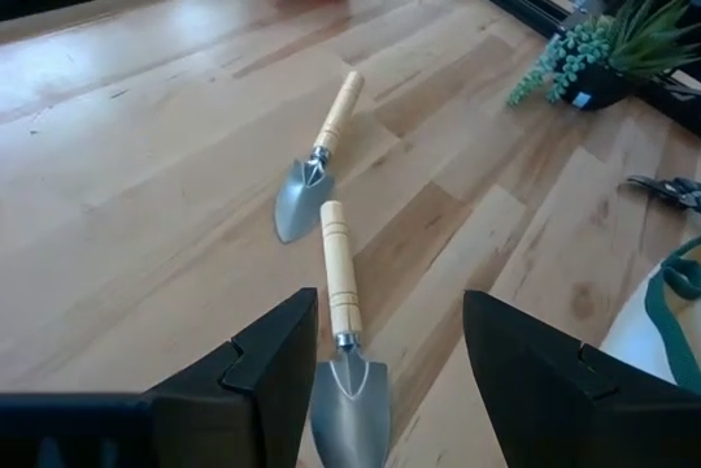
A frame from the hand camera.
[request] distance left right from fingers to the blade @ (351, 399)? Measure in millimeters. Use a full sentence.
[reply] To line the gripper up with the blade @ (351, 399), it needs to move 10 millimetres left.
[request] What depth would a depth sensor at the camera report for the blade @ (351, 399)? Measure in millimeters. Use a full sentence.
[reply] The blade @ (351, 399) lies at roughly 226 millimetres from the camera.
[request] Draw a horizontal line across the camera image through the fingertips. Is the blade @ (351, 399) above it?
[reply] No.
